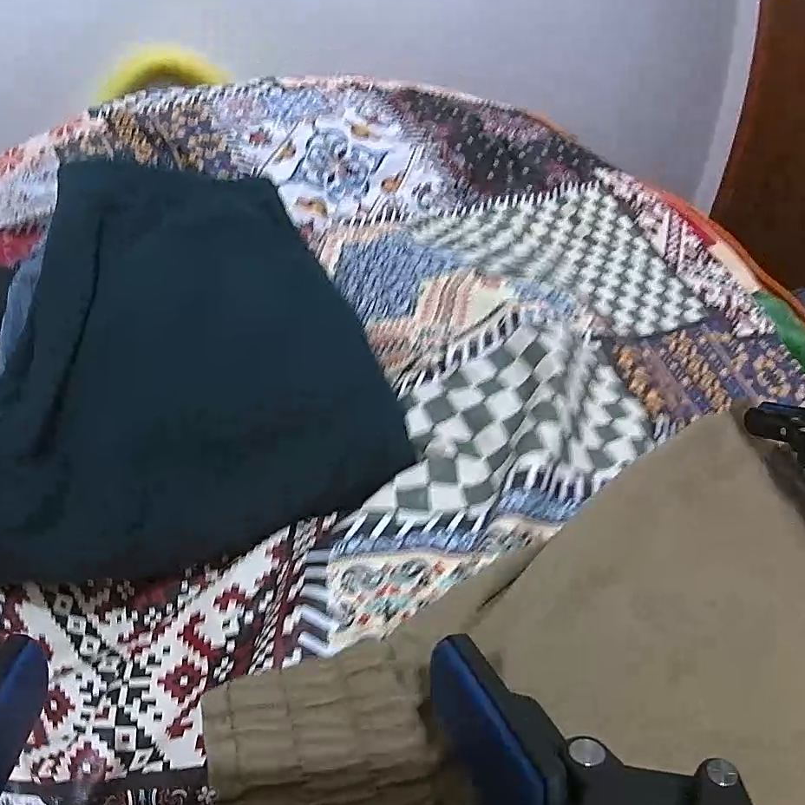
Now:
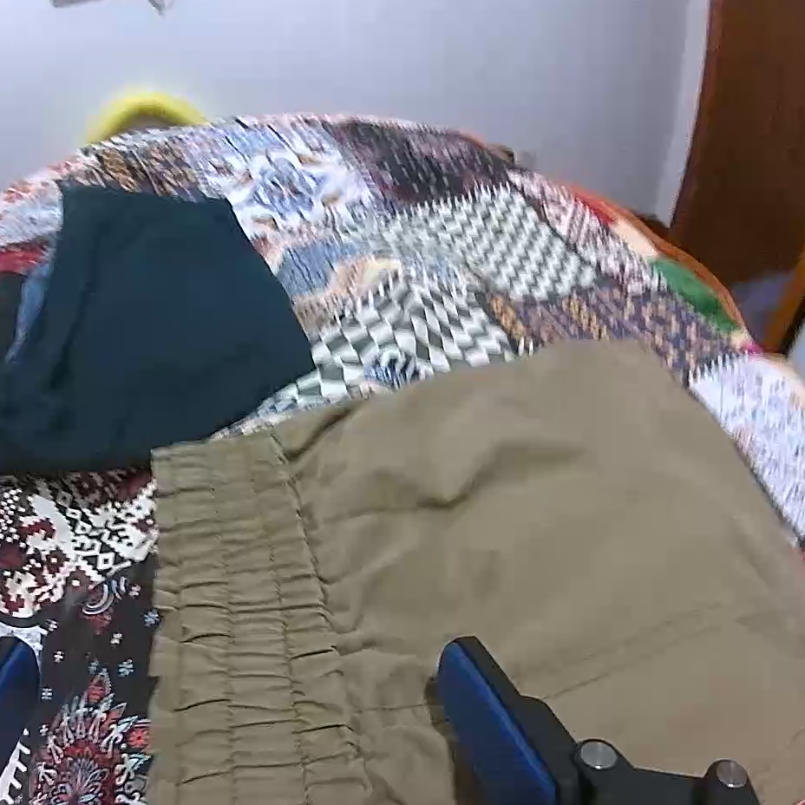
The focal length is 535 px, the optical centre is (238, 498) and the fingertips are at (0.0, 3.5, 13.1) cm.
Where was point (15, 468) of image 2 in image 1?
out of view
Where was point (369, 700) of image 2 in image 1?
out of view
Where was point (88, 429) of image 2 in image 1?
[90, 522]
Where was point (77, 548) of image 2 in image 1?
[84, 692]
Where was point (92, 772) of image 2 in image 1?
out of view
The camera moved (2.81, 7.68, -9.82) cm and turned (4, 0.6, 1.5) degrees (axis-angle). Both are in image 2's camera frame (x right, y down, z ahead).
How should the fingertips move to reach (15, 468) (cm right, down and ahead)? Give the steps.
Match in image 1: out of view, so can't triangulate
Depth by eye ≈ 33.3 cm
Right of the camera ≈ -14.9 cm
Down from the camera ≈ -2.0 cm
From the fingertips = (right, down, depth) - fingertips = (-14.9, -2.0, 33.3) - (0.0, 3.5, 13.1) = (-14.9, -5.5, 20.2) cm
Would closing now pinch that exact spot? no
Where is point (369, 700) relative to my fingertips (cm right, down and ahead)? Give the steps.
Match in image 1: out of view, so can't triangulate
Depth by eye ≈ 12.3 cm
Right of the camera ≈ 3.2 cm
Down from the camera ≈ 5.0 cm
From the fingertips = (right, down, depth) - fingertips = (3.2, 5.0, 12.3) - (0.0, 3.5, 13.1) = (3.2, 1.5, -0.8) cm
Would closing now pinch that exact spot? maybe
